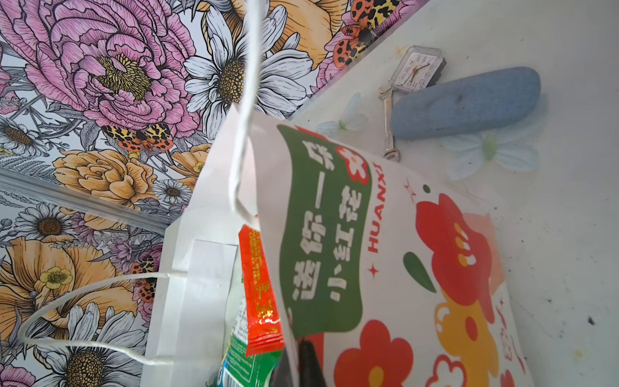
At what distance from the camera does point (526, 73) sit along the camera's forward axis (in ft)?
0.934

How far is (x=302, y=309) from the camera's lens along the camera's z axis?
0.265 ft

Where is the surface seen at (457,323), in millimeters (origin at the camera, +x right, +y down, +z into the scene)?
(76, 63, 126)

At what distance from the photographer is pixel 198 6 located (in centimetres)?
44.2

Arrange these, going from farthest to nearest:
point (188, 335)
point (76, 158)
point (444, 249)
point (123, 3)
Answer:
point (76, 158) → point (123, 3) → point (188, 335) → point (444, 249)

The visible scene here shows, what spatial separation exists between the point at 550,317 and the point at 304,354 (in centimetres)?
26.9

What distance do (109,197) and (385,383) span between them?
98.0 centimetres

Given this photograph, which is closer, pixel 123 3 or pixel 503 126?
pixel 503 126

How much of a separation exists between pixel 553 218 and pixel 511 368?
153 millimetres

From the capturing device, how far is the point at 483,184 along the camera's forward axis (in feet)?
0.976

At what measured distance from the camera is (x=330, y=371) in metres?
0.079

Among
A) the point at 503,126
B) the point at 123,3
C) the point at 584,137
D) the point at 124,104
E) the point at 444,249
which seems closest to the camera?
the point at 444,249

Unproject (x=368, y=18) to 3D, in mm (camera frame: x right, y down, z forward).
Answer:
(110, -309, 503)

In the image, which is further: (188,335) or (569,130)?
(569,130)

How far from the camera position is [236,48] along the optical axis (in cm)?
50.1

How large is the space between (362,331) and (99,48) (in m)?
0.635

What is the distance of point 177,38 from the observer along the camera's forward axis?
472 mm

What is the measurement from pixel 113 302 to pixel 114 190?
326 mm

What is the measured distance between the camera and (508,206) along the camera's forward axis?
0.275 metres

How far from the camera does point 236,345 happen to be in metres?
0.175

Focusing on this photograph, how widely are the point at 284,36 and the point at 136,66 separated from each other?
0.301 m

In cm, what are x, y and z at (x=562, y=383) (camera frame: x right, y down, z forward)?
(21.2, 14.8, 20.4)

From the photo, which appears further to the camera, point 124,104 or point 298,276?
point 124,104
